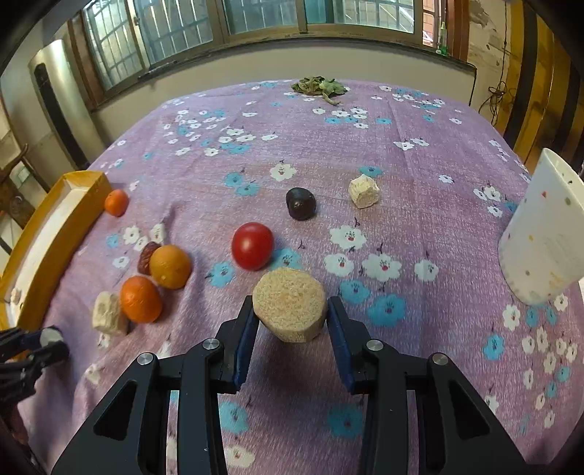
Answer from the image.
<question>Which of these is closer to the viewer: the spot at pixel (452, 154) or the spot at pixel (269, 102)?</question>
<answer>the spot at pixel (452, 154)</answer>
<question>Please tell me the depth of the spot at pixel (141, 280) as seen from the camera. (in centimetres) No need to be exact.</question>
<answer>13 centimeters</answer>
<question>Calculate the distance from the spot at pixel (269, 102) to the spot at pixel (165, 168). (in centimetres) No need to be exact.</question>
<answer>23 centimeters</answer>
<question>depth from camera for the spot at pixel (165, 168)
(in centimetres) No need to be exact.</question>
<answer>26 centimeters</answer>
